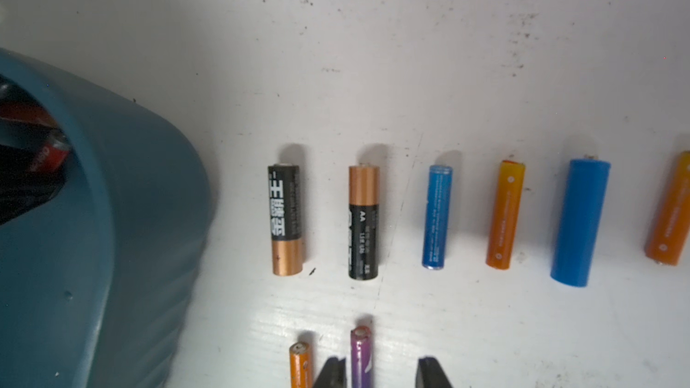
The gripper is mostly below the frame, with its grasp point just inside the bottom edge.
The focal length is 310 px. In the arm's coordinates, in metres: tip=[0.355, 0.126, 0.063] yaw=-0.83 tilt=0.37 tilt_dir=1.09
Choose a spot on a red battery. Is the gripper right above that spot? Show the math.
Red battery: pixel (47, 161)
Where the gripper would land: (390, 295)
Gap right in the picture ≈ -0.168 m
Gap up in the picture ≈ 0.059 m
Picture right, in the arm's axes = (cos(yaw), sin(yaw)) = (cos(-0.83), sin(-0.83)) = (0.675, -0.738)
Picture up, in the arm's axes = (-sin(yaw), cos(yaw)) = (0.738, 0.675)
Move = gap right × picture right + gap up × picture up = -0.168 × (0.675, -0.738) + 0.059 × (0.738, 0.675) = (-0.070, 0.164) m
Target = tip + move = (0.355, 0.126) + (-0.070, 0.164) = (0.285, 0.290) m
Length of the move = √((-0.070)² + 0.164²) = 0.178 m
Lined up (within 0.02 m)? 0.178 ≥ 0.02, so no
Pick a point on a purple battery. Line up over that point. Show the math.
Purple battery: pixel (361, 335)
Where the gripper would land: (390, 295)
Gap right in the picture ≈ -0.013 m
Gap up in the picture ≈ -0.017 m
Picture right, in the arm's axes = (cos(yaw), sin(yaw)) = (cos(-0.83), sin(-0.83)) = (0.675, -0.738)
Picture up, in the arm's axes = (-sin(yaw), cos(yaw)) = (0.738, 0.675)
Move = gap right × picture right + gap up × picture up = -0.013 × (0.675, -0.738) + (-0.017) × (0.738, 0.675) = (-0.021, -0.002) m
Target = tip + move = (0.355, 0.126) + (-0.021, -0.002) = (0.334, 0.124) m
Length of the move = √((-0.021)² + (-0.002)²) = 0.021 m
Lined up before the move (within 0.02 m)? 0.021 ≥ 0.02, so no
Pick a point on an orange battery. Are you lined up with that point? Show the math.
Orange battery: pixel (688, 181)
Where the gripper would land: (390, 295)
Gap right in the picture ≈ 0.118 m
Gap up in the picture ≈ 0.055 m
Picture right, in the arm's axes = (cos(yaw), sin(yaw)) = (cos(-0.83), sin(-0.83)) = (0.675, -0.738)
Picture up, in the arm's axes = (-sin(yaw), cos(yaw)) = (0.738, 0.675)
Move = gap right × picture right + gap up × picture up = 0.118 × (0.675, -0.738) + 0.055 × (0.738, 0.675) = (0.120, -0.050) m
Target = tip + move = (0.355, 0.126) + (0.120, -0.050) = (0.475, 0.076) m
Length of the move = √(0.120² + (-0.050)²) = 0.130 m
Lined up (within 0.02 m)? 0.130 ≥ 0.02, so no
